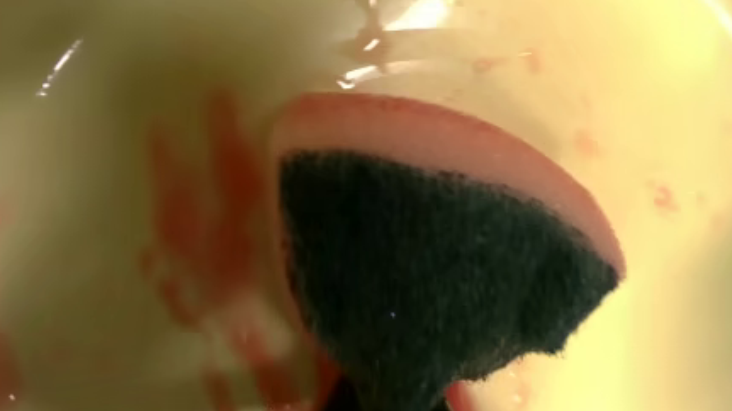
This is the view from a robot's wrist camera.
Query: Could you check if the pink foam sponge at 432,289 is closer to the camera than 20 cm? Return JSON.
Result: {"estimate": true}
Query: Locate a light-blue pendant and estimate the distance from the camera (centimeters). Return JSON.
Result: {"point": null, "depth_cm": null}
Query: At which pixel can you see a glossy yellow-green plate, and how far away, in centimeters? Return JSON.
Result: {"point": [77, 85], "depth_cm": 8.8}
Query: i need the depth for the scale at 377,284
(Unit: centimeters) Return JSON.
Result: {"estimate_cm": null}
